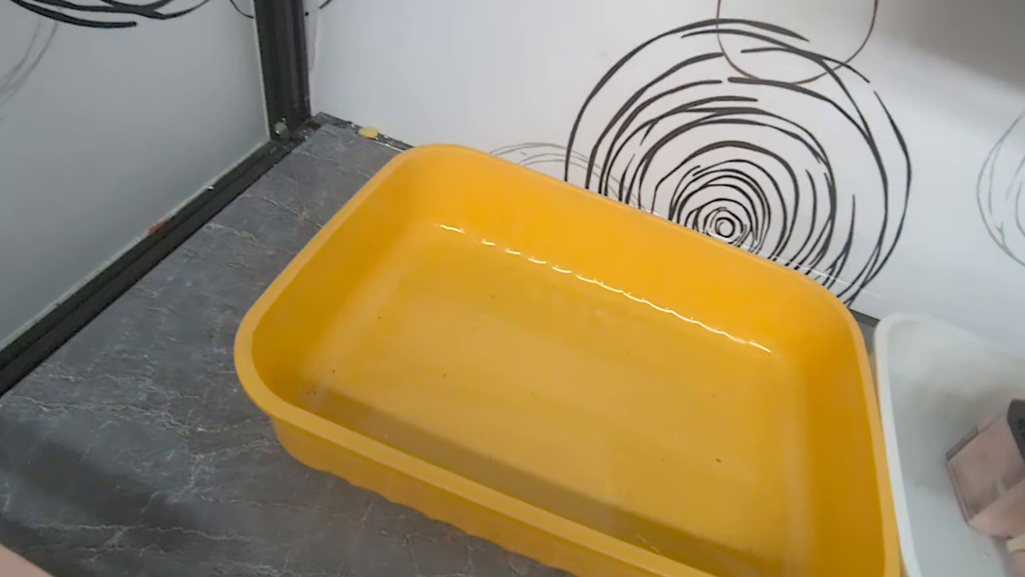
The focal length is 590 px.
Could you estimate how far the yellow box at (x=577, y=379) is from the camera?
41.3 cm
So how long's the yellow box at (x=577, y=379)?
35.1 cm
